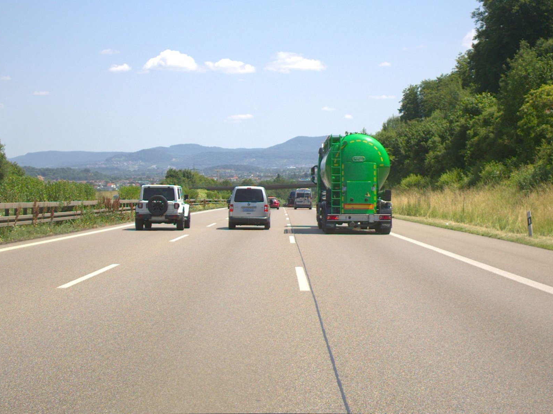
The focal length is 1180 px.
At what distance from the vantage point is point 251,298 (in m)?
16.3

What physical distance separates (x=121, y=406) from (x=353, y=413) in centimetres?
164

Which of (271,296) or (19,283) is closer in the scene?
(271,296)

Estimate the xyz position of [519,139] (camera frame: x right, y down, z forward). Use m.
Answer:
(15.95, -4.40, 77.98)

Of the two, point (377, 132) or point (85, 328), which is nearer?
point (85, 328)

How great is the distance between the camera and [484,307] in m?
15.3

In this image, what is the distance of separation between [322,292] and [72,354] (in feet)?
23.3

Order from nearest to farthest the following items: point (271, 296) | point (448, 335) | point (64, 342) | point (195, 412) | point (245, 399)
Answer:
1. point (195, 412)
2. point (245, 399)
3. point (64, 342)
4. point (448, 335)
5. point (271, 296)

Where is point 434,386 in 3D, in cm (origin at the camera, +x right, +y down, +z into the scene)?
(121, 137, 907)

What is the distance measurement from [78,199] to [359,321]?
34591mm

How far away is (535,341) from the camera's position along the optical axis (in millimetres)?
11936

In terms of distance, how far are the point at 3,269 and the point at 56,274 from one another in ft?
5.08

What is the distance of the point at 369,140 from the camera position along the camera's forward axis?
43.9m

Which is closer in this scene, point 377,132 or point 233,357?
point 233,357

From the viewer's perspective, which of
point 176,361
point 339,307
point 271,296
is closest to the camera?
point 176,361

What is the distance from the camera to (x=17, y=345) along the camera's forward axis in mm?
11226

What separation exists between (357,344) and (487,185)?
65.2m

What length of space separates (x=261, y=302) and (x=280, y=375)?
242 inches

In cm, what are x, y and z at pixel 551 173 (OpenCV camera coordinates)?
(1364, -166, 5878)

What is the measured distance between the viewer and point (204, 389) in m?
8.89

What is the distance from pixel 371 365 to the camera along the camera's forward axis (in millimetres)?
10225

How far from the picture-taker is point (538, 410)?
8.20m

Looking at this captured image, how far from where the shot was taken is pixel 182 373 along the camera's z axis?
9624 mm
